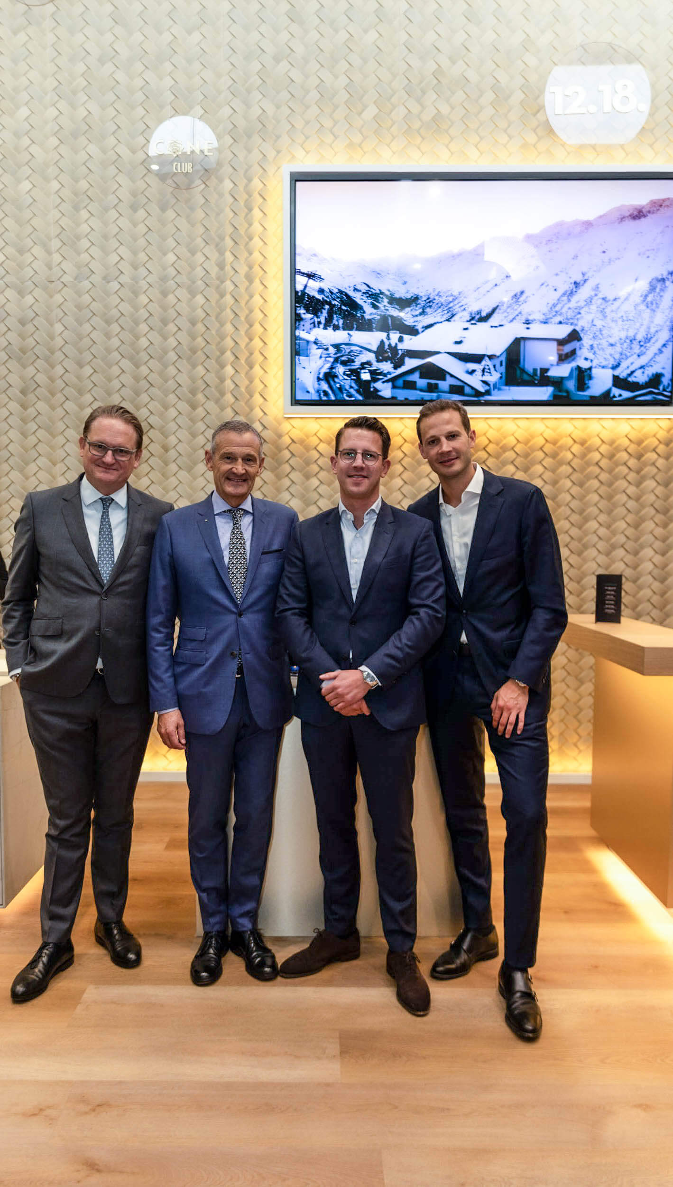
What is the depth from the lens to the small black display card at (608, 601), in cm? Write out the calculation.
Opposite edges: (609, 574), (608, 623)
True size across the view ≈ 23.9 cm
Size in pixels = √((609 - 608)² + (623 - 574)²) = 49 px
Focal length ≈ 740 px
Depth = focal length · true size / size in pixels = 740 · 23.9 / 49 = 360.9 cm
